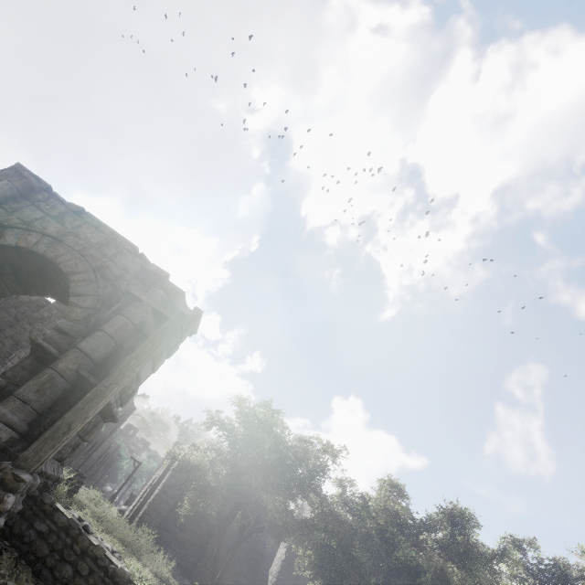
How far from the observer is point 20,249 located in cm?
819

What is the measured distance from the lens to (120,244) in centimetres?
935

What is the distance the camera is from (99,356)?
7242 millimetres

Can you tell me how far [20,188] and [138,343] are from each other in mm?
6278

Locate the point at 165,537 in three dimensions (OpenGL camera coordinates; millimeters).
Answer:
(-7953, -15360, -18375)

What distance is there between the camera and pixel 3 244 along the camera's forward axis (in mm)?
7988

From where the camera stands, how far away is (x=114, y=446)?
199ft

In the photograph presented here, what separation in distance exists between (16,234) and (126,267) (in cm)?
284

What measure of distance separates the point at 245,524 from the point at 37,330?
15.1 meters

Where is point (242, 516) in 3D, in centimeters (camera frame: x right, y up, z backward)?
(-248, -1118, -1457)

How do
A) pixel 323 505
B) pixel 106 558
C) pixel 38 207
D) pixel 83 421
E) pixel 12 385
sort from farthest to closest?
1. pixel 323 505
2. pixel 38 207
3. pixel 12 385
4. pixel 106 558
5. pixel 83 421

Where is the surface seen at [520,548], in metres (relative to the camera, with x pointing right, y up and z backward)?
(13.83, -15.55, -17.73)

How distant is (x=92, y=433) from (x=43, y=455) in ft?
14.0

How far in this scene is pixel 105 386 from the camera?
535 cm

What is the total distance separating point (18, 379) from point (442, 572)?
1401cm

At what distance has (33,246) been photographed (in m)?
8.14

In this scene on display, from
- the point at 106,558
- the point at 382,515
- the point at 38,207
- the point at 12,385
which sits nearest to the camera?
the point at 106,558

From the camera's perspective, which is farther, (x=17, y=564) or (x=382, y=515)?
(x=382, y=515)

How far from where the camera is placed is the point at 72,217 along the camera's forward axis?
925 centimetres

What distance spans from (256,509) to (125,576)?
9337 mm

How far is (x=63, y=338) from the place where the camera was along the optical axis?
717 centimetres
